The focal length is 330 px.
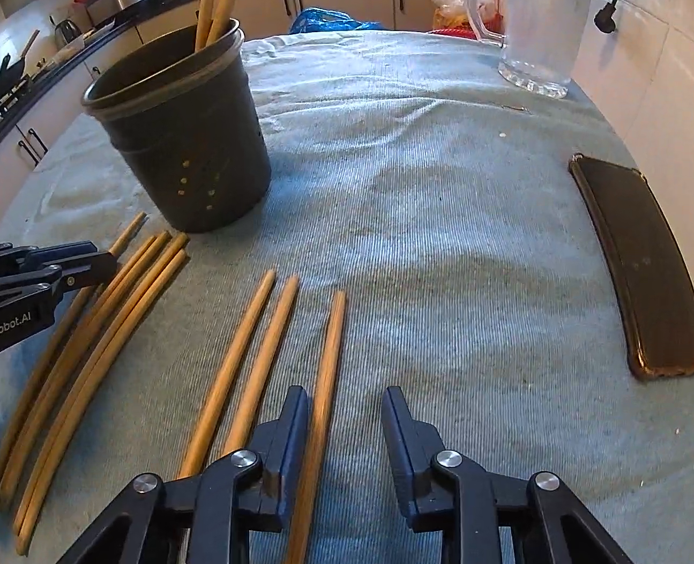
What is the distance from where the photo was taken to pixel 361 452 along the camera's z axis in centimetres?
11.4

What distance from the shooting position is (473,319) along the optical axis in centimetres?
13.8

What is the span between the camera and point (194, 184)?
0.145m

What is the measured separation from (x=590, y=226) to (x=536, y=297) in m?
0.076

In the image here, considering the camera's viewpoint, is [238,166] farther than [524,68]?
No

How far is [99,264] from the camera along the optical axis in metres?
0.151

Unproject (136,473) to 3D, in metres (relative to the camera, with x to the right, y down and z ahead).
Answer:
(-0.098, 0.086, 0.110)

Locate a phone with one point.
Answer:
(641,266)

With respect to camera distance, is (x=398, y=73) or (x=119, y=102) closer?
(x=119, y=102)

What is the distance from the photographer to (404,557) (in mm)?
90

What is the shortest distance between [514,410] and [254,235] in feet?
0.499

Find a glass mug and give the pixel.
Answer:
(540, 19)

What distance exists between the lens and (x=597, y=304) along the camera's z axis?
0.136m

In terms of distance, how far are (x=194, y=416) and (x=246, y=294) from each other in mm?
62

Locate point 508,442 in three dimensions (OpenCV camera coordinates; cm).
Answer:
(6.6, 6.3, 11.0)

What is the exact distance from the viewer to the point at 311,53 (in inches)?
11.93

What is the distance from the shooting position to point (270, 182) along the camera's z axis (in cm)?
19.1

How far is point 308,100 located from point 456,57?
0.603ft

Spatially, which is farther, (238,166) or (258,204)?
(258,204)
